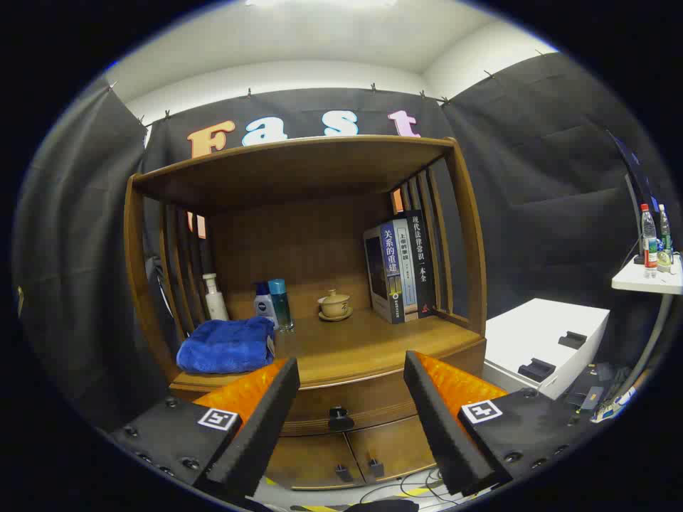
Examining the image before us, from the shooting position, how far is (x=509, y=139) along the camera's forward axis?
3.045ft

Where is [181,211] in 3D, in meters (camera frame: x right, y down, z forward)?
(-0.374, -0.123, 0.441)

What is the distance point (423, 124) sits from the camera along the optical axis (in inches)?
42.30

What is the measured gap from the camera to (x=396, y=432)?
281 millimetres

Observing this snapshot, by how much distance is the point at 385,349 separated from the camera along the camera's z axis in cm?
37.5

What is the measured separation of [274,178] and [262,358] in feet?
1.275

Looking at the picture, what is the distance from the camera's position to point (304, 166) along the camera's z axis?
15.88 inches

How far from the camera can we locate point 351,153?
37.7 centimetres

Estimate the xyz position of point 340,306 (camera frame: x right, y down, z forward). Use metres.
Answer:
(-0.003, 0.143, 0.570)

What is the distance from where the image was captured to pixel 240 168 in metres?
0.353

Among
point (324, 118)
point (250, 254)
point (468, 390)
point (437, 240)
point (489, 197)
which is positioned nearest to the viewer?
point (468, 390)

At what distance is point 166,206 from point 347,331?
510mm

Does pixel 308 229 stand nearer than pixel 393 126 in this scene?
Yes

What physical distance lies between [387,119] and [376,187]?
74.8cm

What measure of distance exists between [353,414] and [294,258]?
48.6 centimetres

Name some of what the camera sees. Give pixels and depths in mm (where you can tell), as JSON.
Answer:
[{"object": "folded blue towel", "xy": [226, 345], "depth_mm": 344}, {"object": "saucer", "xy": [335, 318], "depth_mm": 569}, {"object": "white box", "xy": [544, 341]}, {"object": "white bottle", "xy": [214, 296], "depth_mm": 503}, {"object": "drawer", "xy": [348, 402], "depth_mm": 289}]

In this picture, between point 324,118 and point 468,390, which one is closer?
point 468,390

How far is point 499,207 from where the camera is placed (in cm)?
105.4
